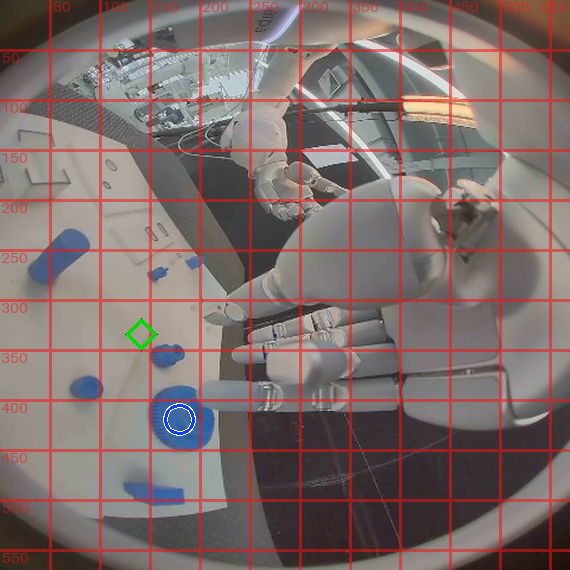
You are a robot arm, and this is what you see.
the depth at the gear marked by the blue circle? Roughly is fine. around 9 cm
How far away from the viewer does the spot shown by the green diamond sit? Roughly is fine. around 12 cm
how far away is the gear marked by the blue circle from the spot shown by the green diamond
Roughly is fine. around 8 cm
